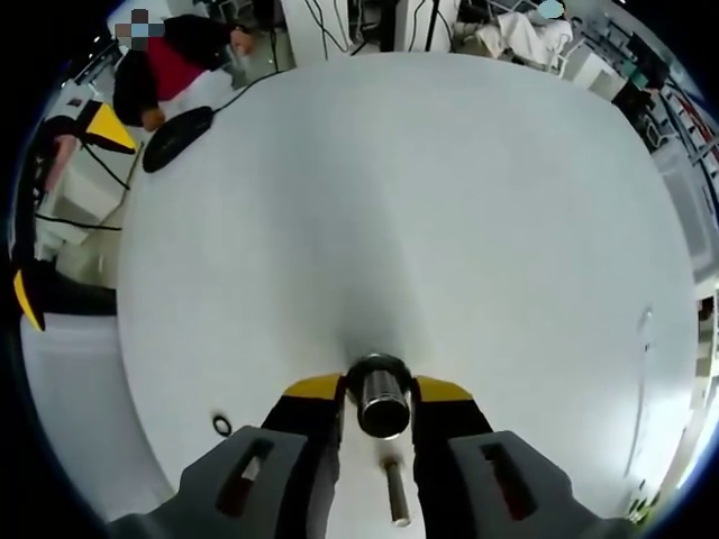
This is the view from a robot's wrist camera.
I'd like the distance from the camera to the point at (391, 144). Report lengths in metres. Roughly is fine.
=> approx. 0.17 m
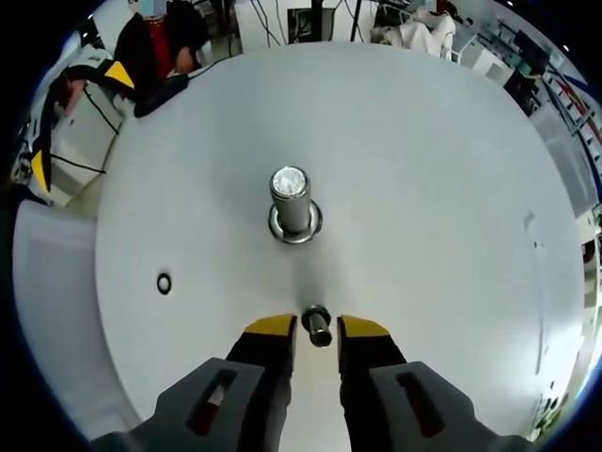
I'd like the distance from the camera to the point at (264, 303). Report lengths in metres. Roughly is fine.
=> approx. 0.13 m
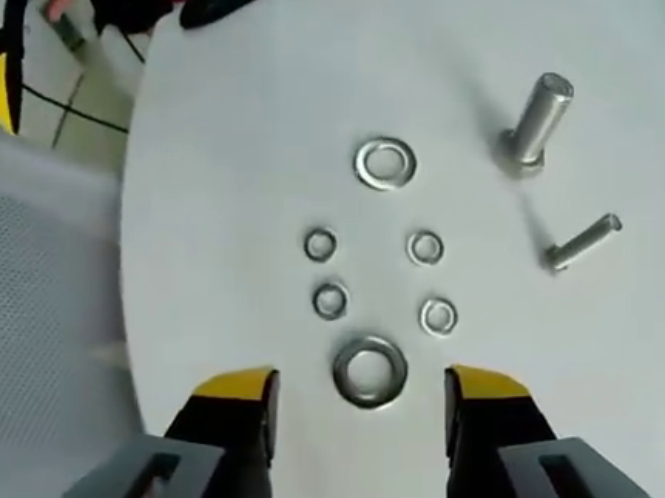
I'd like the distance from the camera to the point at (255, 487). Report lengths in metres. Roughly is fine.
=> approx. 0.07 m
